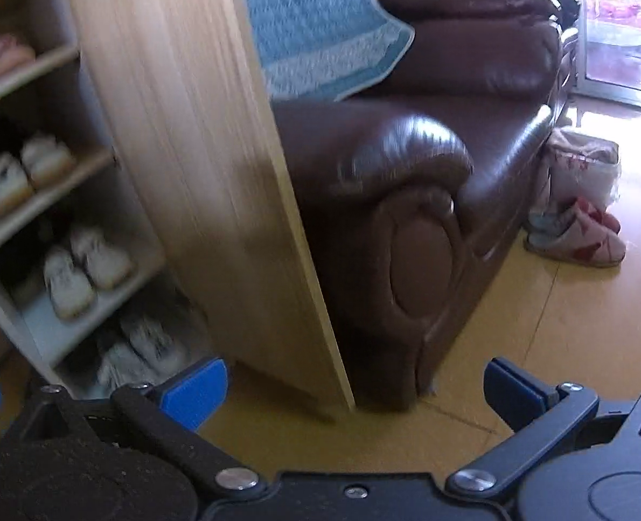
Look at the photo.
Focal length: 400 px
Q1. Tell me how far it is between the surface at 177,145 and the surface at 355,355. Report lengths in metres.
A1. 0.372 metres

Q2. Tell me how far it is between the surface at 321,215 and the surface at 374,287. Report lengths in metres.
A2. 0.099 metres

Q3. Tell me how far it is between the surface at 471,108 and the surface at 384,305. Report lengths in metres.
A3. 0.628 metres

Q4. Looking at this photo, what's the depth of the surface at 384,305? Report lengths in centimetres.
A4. 45.5 centimetres

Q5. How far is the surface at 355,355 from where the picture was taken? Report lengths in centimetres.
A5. 57.0 centimetres

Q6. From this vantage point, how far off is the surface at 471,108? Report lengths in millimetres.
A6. 843 millimetres

